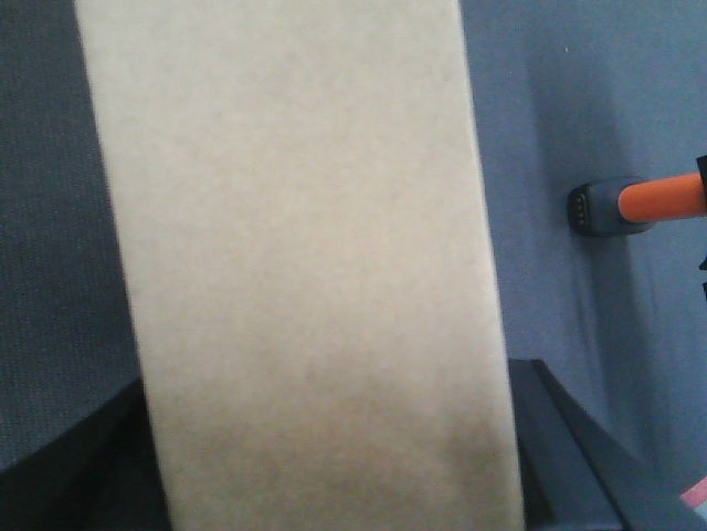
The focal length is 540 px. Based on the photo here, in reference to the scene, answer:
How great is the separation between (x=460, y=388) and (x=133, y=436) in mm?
50

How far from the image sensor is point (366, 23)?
7.3cm

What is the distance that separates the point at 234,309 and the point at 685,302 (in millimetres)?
551

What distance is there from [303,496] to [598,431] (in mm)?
42

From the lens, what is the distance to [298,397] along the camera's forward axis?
0.241 ft

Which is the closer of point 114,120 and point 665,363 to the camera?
point 114,120

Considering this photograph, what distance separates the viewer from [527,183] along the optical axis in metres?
0.42

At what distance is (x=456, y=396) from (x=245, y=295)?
0.103 feet

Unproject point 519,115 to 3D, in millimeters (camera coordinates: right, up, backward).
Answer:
(134, 96, -421)

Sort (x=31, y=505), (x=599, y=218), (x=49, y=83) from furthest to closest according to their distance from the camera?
(x=599, y=218)
(x=49, y=83)
(x=31, y=505)

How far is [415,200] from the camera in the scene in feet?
0.24

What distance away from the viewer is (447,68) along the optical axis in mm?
75

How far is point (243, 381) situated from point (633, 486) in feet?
0.16

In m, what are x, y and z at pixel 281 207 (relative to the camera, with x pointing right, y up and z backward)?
(-0.008, 0.005, -0.074)

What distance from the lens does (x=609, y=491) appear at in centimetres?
6.4

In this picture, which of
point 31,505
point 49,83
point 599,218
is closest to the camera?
point 31,505

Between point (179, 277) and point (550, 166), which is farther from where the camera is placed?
point (550, 166)

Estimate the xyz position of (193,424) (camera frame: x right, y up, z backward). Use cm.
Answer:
(-2.0, -2.5, -7.5)

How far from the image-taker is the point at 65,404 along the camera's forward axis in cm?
24.1

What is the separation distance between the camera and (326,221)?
2.91 inches

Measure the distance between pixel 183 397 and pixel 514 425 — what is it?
0.04m

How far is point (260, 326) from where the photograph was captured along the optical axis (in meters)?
0.07

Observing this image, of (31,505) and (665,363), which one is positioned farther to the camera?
(665,363)
